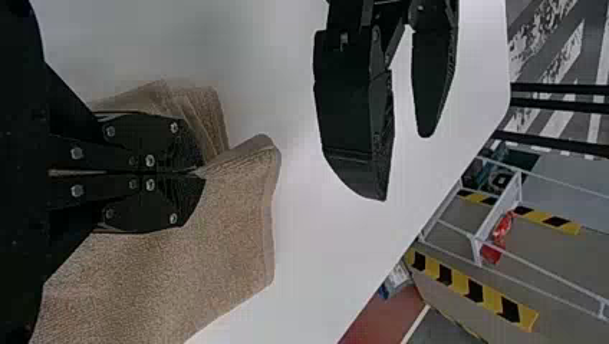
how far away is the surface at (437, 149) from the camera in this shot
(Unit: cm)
About 50.6 centimeters.
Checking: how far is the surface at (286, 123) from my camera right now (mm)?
About 317 millimeters.
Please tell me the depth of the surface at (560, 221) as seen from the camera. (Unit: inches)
About 73.4 inches.
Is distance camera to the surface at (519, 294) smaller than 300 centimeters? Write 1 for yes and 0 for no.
1
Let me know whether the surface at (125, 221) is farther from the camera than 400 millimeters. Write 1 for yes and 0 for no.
0
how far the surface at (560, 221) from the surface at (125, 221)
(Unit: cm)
About 236.5 centimeters.
